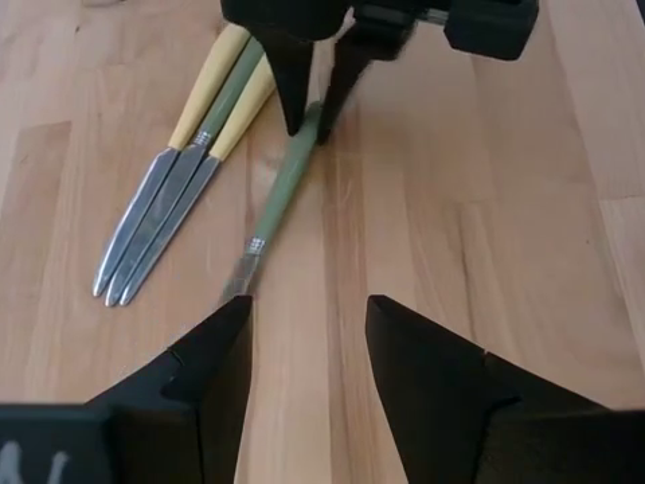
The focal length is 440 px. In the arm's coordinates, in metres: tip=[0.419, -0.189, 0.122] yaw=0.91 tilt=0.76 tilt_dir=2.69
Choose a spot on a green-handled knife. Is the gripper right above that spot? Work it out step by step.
Green-handled knife: at (286, 182)
Where the gripper would land: (339, 373)
Offset right in the image: about -0.024 m
Offset up in the image: about 0.113 m
Image right, in the arm's axes = (cos(yaw), sin(yaw)) = (cos(0.91), sin(0.91)) = (0.614, 0.790)
Image up, in the arm's axes = (-sin(yaw), cos(yaw)) = (-0.790, 0.614)
Move = offset right * image right + offset up * image up = -0.024 * (0.614, 0.790) + 0.113 * (-0.790, 0.614) = (-0.104, 0.050) m
Goal = tip + move = (0.419, -0.189) + (-0.104, 0.050) = (0.315, -0.139) m
Distance to move = sqrt((-0.104)^2 + 0.050^2) = 0.115 m
Lined up (within 0.02 m)? 0.115 >= 0.02, so no
